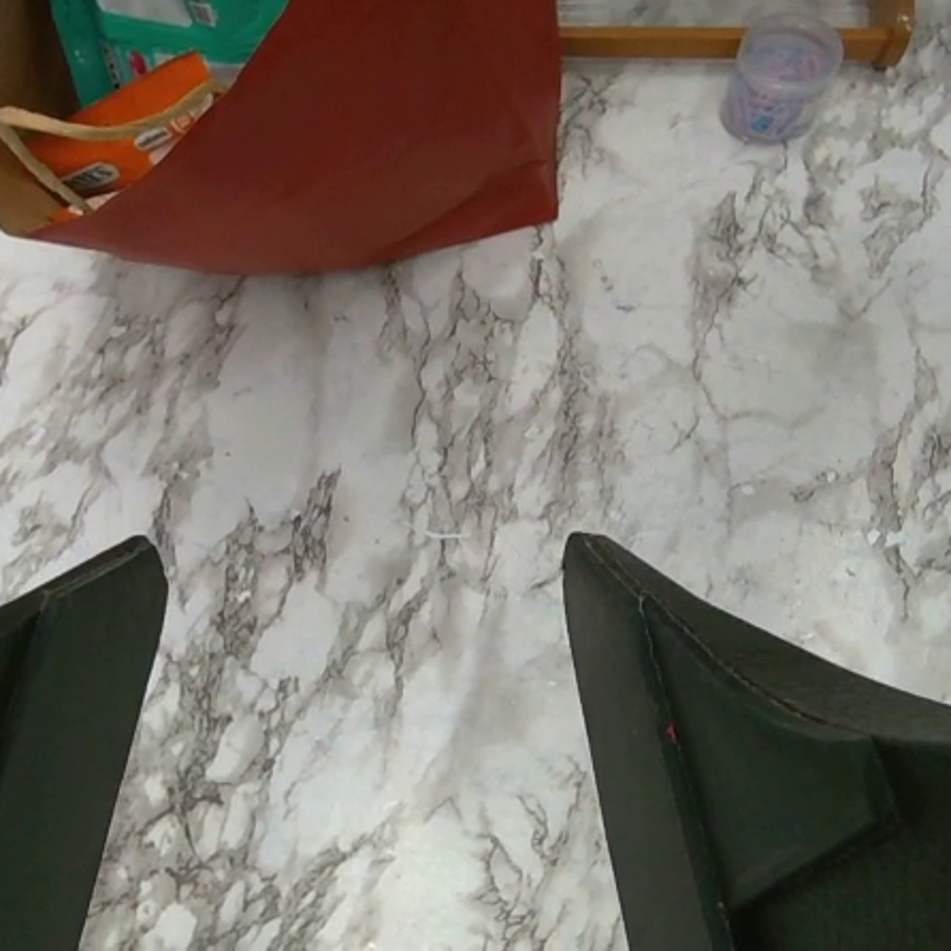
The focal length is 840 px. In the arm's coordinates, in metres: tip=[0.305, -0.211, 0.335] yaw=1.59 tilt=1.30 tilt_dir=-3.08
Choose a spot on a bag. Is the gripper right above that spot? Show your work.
Bag: at (382, 131)
Where the gripper would land: (480, 729)
Offset right in the picture ≈ -0.023 m
Offset up in the picture ≈ 0.252 m
Picture right, in the arm's axes = (cos(yaw), sin(yaw)) = (cos(1.59), sin(1.59)) = (-0.019, 1.000)
Picture up, in the arm's axes = (-sin(yaw), cos(yaw)) = (-1.000, -0.019)
Move = offset right · picture right + offset up · picture up = -0.023 · (-0.019, 1.000) + 0.252 · (-1.000, -0.019) = (-0.252, -0.028) m
Goal = tip + move = (0.305, -0.211) + (-0.252, -0.028) = (0.053, -0.239) m
Distance to move = √((-0.252)² + (-0.028)²) = 0.254 m
Lined up (within 0.02 m)? 0.254 ≥ 0.02, so no
